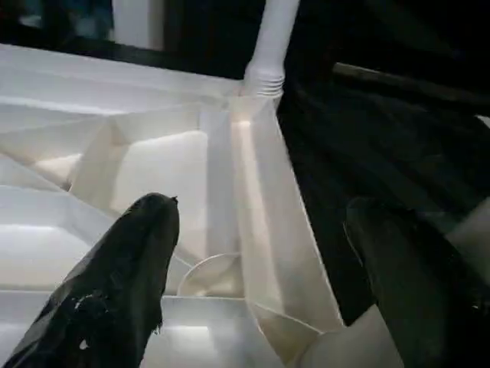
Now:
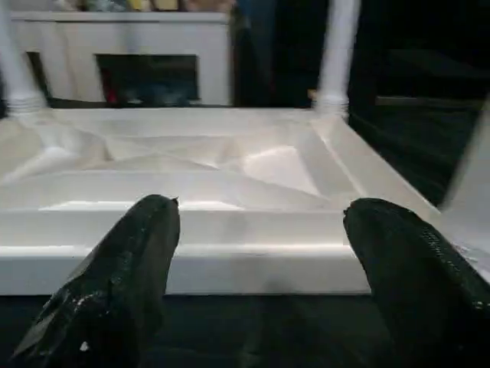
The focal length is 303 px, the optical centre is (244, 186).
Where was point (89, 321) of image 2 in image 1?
on the gripper
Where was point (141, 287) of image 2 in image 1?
on the gripper
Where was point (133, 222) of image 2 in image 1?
on the gripper
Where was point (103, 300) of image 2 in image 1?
on the gripper
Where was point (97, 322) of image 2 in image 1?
on the gripper
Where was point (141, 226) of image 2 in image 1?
on the gripper
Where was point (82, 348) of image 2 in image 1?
on the gripper
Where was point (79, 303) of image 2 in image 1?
on the gripper
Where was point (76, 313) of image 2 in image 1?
on the gripper
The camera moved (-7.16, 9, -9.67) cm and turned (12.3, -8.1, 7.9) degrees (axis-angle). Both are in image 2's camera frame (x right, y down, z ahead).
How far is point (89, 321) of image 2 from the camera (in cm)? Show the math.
Match in image 1: it moves with the camera, so can't triangulate
Depth by eye: about 5.9 cm
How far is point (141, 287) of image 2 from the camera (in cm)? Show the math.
Match in image 1: it moves with the camera, so can't triangulate
Depth by eye: about 7.2 cm
